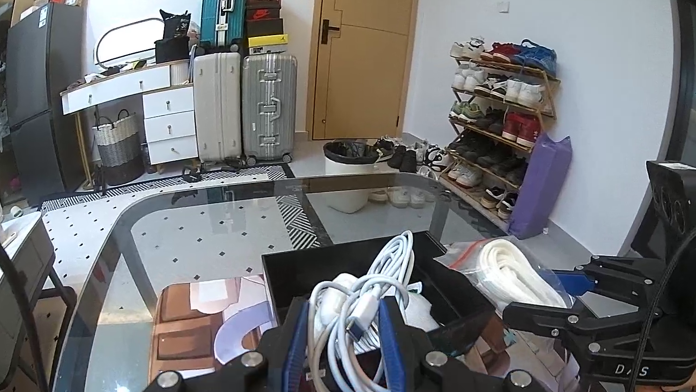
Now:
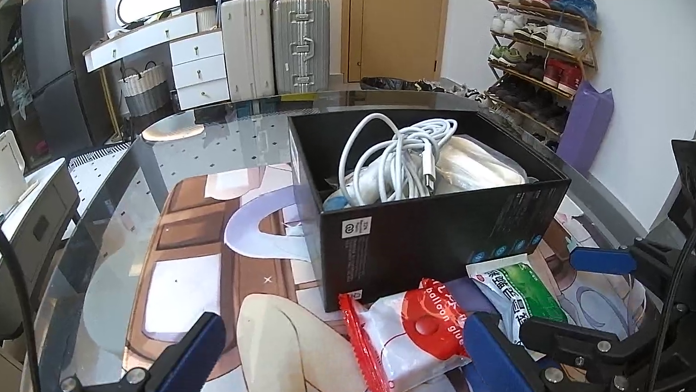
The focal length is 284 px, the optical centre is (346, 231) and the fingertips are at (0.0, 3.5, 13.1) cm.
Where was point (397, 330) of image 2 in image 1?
out of view
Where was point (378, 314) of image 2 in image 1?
out of view
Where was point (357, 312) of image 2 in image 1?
out of view
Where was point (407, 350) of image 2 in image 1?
out of view
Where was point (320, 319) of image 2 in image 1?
out of view
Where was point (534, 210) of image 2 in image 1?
[462, 333]
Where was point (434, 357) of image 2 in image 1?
out of view
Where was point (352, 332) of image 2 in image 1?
out of view
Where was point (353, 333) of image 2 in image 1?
out of view
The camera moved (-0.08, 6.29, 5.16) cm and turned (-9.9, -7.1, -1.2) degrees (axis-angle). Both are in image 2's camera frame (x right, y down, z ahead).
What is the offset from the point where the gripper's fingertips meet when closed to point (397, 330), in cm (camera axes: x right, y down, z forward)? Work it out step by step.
Same point in image 1: out of view, so can't triangulate
Depth by eye ≈ 12.9 cm
Right of the camera ≈ 2.5 cm
Down from the camera ≈ 4.7 cm
From the fingertips = (right, down, depth) - fingertips = (2.5, 4.7, 12.9) - (0.0, 3.5, 13.1) = (2.5, 1.2, -0.2) cm
Between the fingers? maybe
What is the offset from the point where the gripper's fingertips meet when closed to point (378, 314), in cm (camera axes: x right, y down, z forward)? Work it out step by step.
Same point in image 1: out of view, so can't triangulate
Depth by eye ≈ 13.6 cm
Right of the camera = (x - centre x) · depth / focal length = (378 - 346) · 13.6 / 284 = 1.5 cm
Down from the camera = (y - centre y) · depth / focal length = (314 - 231) · 13.6 / 284 = 4.0 cm
From the fingertips = (right, down, depth) - fingertips = (1.5, 4.0, 13.6) - (0.0, 3.5, 13.1) = (1.5, 0.5, 0.5) cm
Between the fingers? yes
